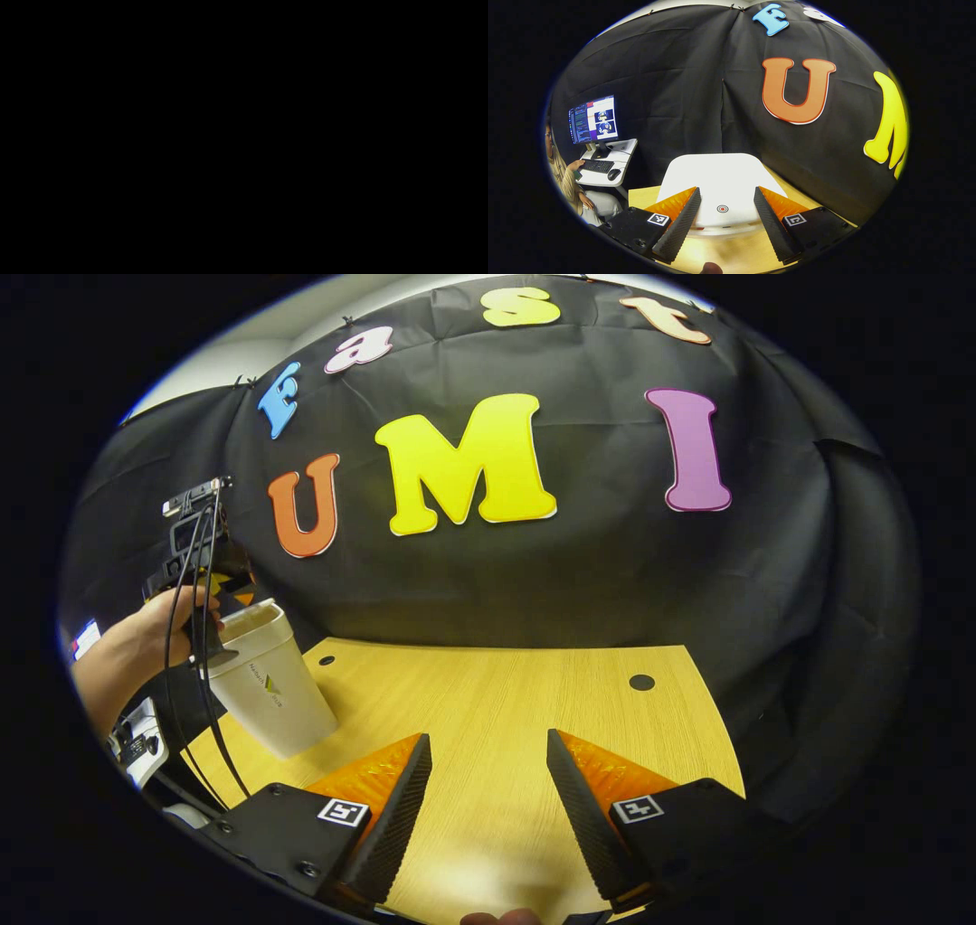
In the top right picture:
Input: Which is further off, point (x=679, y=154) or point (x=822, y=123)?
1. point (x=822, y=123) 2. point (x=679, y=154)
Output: 2.
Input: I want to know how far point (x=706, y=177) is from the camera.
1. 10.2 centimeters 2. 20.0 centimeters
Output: 2.
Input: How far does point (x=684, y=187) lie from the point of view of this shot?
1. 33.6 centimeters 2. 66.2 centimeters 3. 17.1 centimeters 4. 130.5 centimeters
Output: 3.
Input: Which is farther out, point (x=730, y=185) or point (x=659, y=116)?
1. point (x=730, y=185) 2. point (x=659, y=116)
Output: 2.
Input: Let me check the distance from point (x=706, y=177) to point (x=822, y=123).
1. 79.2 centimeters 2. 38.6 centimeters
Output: 2.
